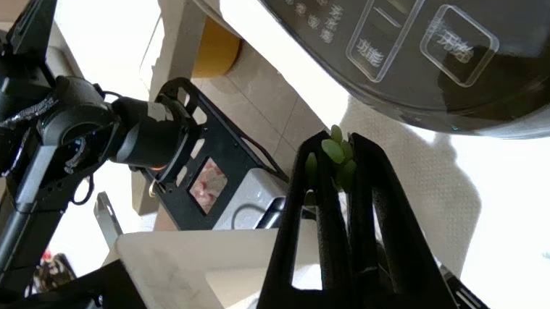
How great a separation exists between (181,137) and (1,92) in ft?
0.658

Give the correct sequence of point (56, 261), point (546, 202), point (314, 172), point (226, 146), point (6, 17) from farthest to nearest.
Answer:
1. point (6, 17)
2. point (56, 261)
3. point (226, 146)
4. point (546, 202)
5. point (314, 172)

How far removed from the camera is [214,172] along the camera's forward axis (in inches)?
21.91

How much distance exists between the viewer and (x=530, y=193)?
31.1 cm

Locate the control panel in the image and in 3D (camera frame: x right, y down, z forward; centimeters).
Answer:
(409, 15), at (4.5, -4.6, 15.4)

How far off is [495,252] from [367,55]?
9.37 inches

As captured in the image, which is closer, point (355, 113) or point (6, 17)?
point (355, 113)

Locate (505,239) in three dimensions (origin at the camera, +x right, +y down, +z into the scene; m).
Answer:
(0.168, 0.062, 0.331)

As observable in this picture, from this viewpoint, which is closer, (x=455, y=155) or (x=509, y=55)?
(x=509, y=55)

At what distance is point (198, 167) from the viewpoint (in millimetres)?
573

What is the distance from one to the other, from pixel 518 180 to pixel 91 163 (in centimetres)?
42.9

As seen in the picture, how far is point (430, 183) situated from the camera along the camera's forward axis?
37.3cm

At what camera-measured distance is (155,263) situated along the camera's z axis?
289 mm

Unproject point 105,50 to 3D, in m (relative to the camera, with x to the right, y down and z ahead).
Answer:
(-0.302, -0.186, 0.853)

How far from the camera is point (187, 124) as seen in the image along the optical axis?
57.9cm

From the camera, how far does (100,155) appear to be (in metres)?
0.532

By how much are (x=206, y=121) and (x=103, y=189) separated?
1.383ft

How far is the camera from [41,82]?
450mm
